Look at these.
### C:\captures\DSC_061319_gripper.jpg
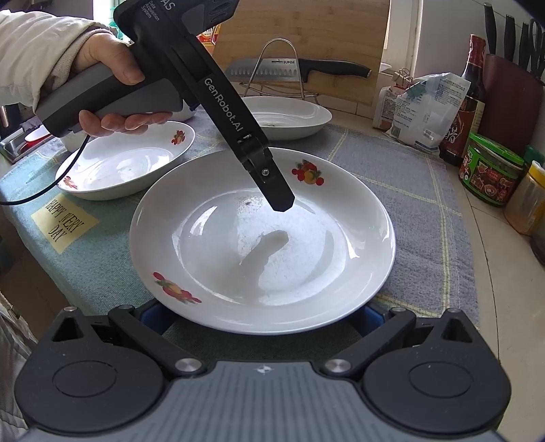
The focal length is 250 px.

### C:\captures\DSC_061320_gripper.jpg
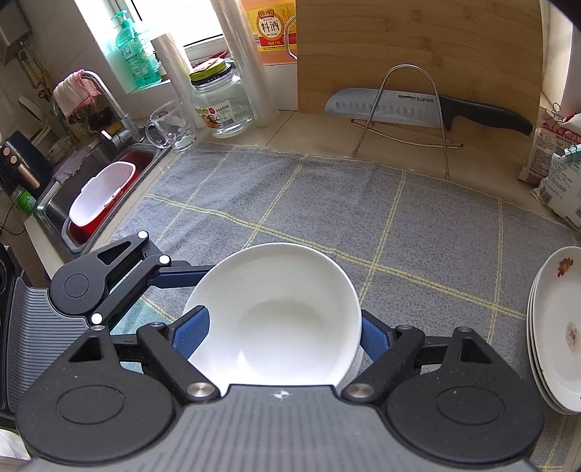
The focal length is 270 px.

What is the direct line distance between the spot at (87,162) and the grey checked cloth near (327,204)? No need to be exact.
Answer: 99 centimeters
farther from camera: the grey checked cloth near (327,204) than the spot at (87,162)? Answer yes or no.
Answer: No
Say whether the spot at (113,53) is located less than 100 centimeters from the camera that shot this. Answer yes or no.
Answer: Yes
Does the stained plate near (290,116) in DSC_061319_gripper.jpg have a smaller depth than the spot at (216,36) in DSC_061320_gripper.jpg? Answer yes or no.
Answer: Yes
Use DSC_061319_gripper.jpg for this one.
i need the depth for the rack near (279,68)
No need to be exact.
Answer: 40 centimeters
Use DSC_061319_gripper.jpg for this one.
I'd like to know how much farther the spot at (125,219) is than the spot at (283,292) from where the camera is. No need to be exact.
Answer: 7 centimeters
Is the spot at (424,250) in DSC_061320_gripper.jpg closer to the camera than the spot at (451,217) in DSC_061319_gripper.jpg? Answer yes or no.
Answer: No
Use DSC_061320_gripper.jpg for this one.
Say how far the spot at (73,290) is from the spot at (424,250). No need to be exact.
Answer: 33 centimeters
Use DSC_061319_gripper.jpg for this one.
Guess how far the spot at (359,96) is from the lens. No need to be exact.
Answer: 37 centimeters
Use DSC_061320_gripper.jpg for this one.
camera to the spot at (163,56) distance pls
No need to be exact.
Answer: 41 centimeters
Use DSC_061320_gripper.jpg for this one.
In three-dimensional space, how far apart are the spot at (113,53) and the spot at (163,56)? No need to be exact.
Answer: 39 centimeters
